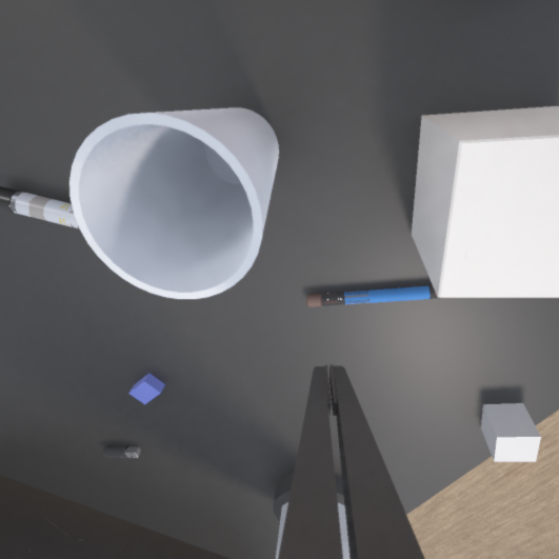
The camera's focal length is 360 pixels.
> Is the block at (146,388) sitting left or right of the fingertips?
Easy: left.
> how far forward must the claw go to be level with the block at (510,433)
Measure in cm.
4.2 centimetres from the fingertips.
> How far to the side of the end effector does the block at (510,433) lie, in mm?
145 millimetres to the right, roughly.
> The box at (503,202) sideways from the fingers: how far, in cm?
Best guess: 6.8 centimetres to the right.
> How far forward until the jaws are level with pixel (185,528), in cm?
Approximately 5.7 centimetres.
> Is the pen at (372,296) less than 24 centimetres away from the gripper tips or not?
yep
